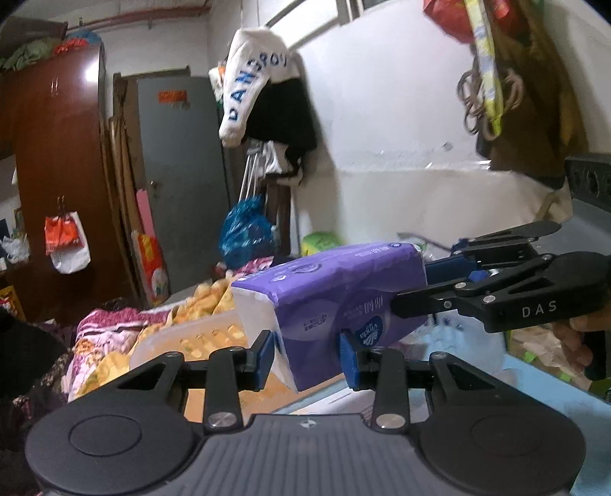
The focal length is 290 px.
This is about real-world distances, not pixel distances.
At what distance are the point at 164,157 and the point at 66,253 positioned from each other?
1.13 m

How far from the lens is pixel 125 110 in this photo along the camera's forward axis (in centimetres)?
186.8

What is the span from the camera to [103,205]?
165.4 cm

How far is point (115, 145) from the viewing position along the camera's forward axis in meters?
1.82

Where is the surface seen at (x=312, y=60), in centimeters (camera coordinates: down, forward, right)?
(-100.9, 108.1, 3.4)

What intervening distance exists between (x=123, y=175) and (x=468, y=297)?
2558mm

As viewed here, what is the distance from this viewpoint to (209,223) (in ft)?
8.06

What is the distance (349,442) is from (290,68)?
1502 millimetres

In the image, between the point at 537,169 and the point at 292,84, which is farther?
the point at 292,84

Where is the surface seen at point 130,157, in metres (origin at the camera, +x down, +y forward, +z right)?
(-1.005, 2.003, -1.532)

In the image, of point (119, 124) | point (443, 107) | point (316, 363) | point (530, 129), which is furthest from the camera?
point (119, 124)

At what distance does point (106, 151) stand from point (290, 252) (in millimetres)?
1724

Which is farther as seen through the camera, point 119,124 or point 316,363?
point 119,124

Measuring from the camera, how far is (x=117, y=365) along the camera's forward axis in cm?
68.5

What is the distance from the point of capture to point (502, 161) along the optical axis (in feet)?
1.46

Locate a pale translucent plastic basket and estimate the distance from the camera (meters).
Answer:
(183, 339), 0.237 meters

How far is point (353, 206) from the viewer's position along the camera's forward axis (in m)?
1.19

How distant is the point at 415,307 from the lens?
18.2cm
